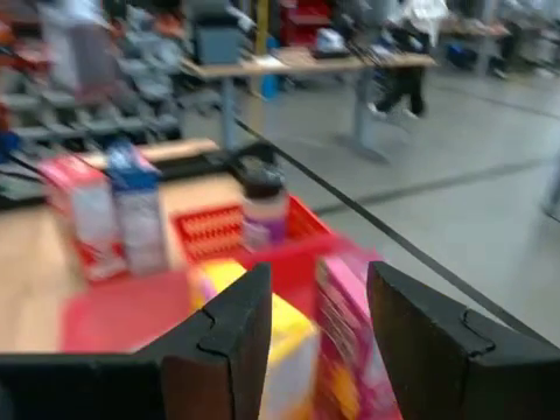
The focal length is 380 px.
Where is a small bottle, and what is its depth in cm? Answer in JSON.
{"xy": [265, 193], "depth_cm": 37.6}
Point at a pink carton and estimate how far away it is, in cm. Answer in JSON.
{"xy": [354, 391], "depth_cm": 21.8}
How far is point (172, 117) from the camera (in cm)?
213.4
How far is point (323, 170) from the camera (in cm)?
283.1
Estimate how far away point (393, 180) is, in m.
2.705
